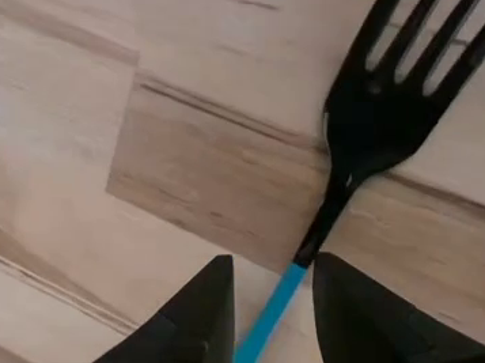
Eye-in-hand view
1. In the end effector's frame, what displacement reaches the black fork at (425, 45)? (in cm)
3.4 centimeters to the right, 5.3 centimeters up and 0.9 centimeters forward, relative to the hand.
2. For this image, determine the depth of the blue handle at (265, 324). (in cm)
13.8 centimeters, roughly.
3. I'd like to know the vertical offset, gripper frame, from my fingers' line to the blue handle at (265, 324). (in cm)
Just 3.1 centimeters down.
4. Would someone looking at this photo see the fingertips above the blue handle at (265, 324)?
Yes.
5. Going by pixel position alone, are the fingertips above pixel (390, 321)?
Yes.
